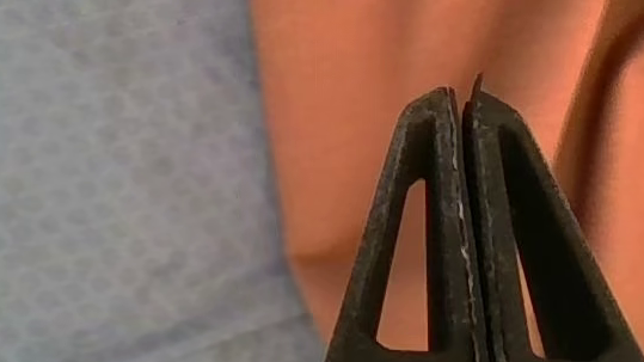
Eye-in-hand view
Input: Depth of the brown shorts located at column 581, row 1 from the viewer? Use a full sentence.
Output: Looking through the camera, the brown shorts located at column 581, row 1 are about 0.231 m away.
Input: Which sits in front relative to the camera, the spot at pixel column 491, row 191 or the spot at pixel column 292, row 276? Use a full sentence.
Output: Between the spot at pixel column 491, row 191 and the spot at pixel column 292, row 276, the lens is nearest to the spot at pixel column 491, row 191.
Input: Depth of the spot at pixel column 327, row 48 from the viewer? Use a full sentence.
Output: The camera's distance to the spot at pixel column 327, row 48 comes out to 0.237 m.
